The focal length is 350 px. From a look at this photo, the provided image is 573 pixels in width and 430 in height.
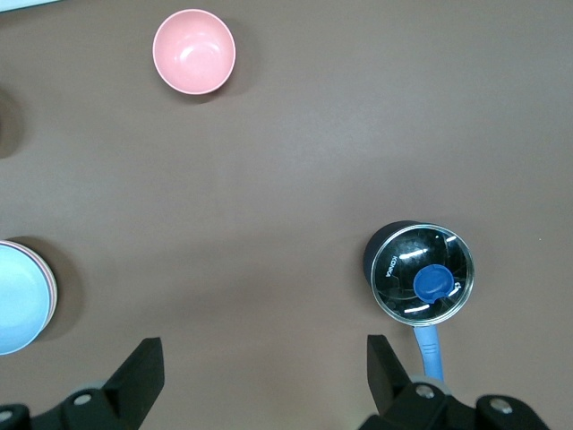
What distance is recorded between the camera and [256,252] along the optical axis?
0.657 metres

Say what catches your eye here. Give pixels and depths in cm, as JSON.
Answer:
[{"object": "saucepan", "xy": [419, 272], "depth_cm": 53.5}]

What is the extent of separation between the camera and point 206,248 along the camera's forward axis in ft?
2.158

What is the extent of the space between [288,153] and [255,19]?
244 mm

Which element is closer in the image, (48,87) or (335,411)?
(48,87)

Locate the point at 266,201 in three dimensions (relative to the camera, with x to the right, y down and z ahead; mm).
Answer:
(-42, -28, 646)

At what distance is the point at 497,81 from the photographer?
62.0 cm

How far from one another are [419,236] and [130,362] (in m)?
0.517

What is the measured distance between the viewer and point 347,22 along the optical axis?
0.611 meters

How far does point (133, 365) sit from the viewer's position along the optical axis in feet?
0.405

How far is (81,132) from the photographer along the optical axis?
636 mm

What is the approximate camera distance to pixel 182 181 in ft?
2.115

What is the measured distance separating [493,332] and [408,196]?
0.320 meters

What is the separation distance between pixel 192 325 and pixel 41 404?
0.356m

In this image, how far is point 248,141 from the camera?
2.084 ft

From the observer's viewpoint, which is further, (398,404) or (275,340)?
(275,340)

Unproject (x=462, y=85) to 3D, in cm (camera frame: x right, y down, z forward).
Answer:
(31.4, -23.7, 62.1)
